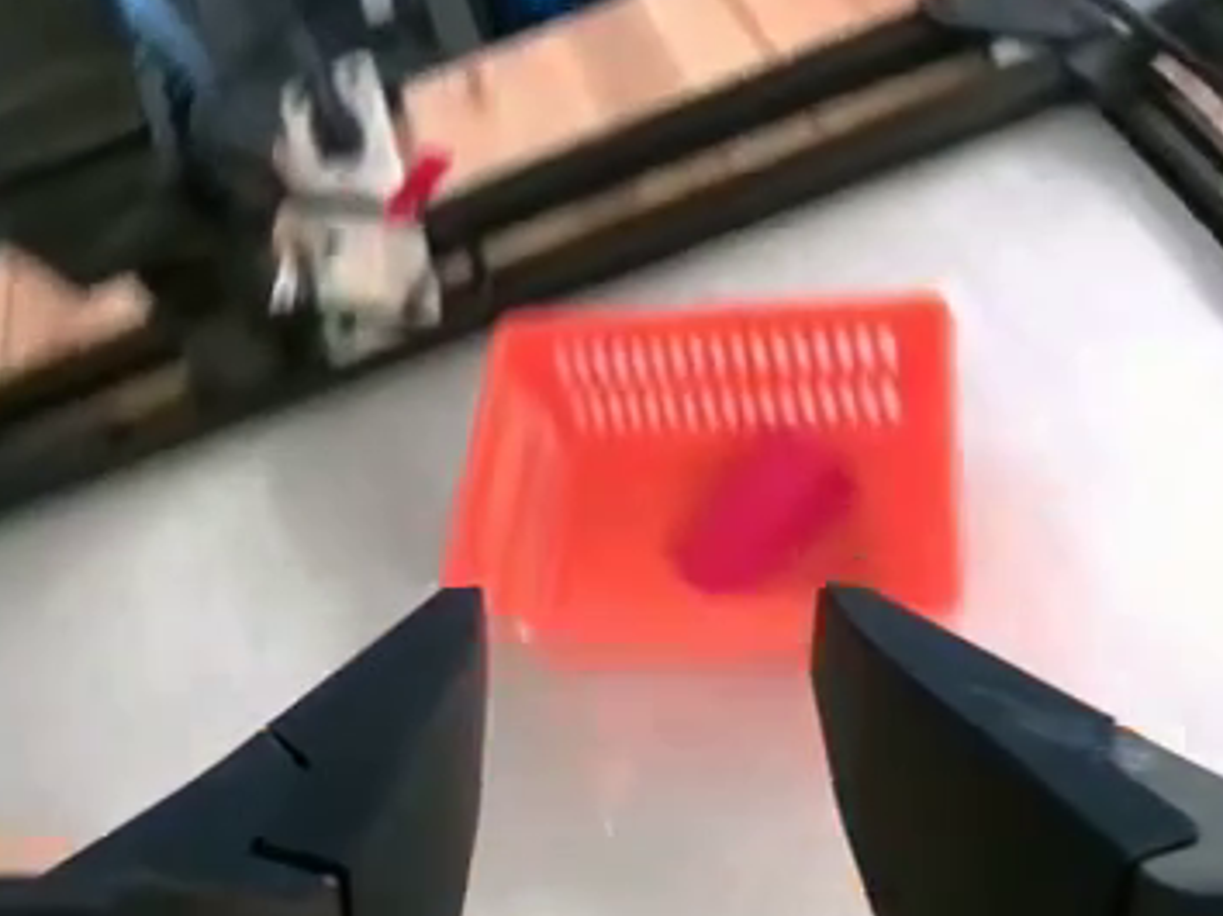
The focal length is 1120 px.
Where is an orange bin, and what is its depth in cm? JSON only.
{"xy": [633, 395], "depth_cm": 39.9}
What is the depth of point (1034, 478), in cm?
37.2
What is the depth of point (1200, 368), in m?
0.377
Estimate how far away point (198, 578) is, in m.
0.443
